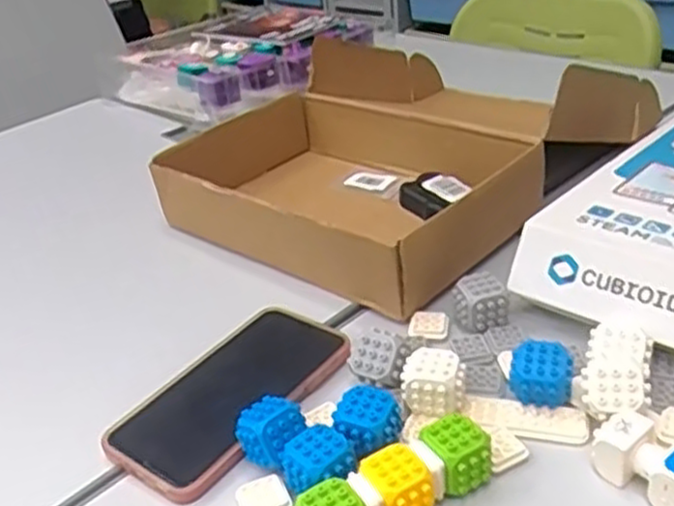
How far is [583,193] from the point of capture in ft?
1.86

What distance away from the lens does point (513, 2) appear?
50.61 inches

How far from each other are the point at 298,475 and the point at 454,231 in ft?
0.76

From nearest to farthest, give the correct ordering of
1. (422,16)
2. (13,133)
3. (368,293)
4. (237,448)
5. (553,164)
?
(237,448)
(368,293)
(553,164)
(13,133)
(422,16)

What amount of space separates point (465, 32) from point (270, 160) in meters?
0.69

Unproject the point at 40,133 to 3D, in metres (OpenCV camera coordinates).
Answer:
(-0.420, -0.168, 1.051)

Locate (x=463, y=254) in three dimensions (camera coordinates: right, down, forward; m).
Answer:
(0.098, 0.001, 0.579)

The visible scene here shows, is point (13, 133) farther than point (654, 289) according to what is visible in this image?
Yes

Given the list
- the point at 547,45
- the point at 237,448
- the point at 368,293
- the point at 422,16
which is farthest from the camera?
the point at 422,16

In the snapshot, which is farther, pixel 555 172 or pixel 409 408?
pixel 555 172

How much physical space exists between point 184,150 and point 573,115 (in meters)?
0.37

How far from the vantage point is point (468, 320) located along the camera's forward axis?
0.53 metres

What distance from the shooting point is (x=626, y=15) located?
3.724 ft

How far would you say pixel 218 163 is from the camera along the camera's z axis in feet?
2.51

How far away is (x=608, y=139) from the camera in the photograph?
0.73 meters

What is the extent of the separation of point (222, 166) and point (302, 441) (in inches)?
16.40

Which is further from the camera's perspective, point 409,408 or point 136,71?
point 136,71

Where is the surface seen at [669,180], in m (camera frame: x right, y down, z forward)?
(0.261, -0.057, 0.586)

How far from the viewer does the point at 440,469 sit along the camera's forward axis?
399 mm

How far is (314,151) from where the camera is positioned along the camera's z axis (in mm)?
843

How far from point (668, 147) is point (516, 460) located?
349mm

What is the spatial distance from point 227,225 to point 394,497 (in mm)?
342

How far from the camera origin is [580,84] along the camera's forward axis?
0.66 metres
